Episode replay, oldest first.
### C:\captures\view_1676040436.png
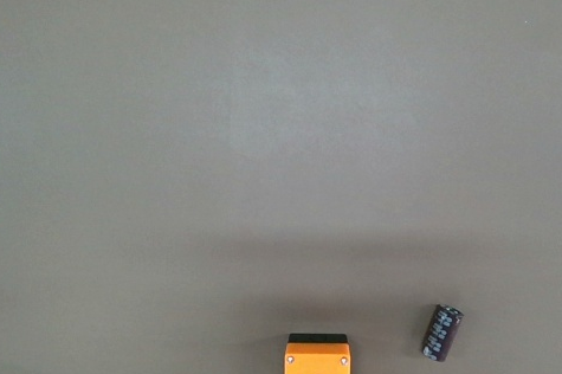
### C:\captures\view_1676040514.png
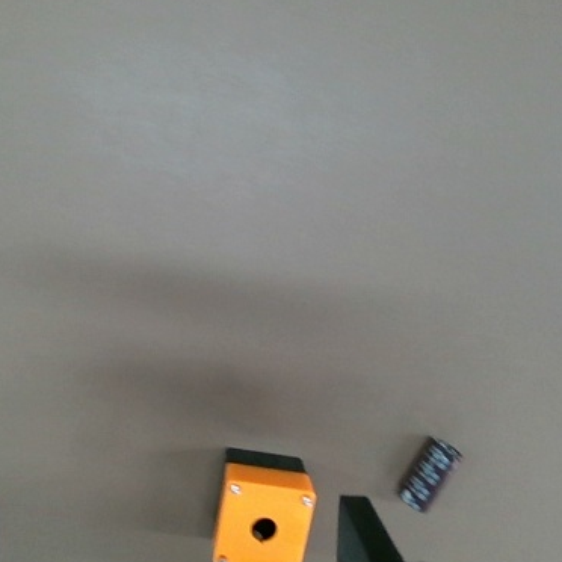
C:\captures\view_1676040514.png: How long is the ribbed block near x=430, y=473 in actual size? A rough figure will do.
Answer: 6 centimeters.
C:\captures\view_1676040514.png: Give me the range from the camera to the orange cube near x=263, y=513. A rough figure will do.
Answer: 47 centimeters.
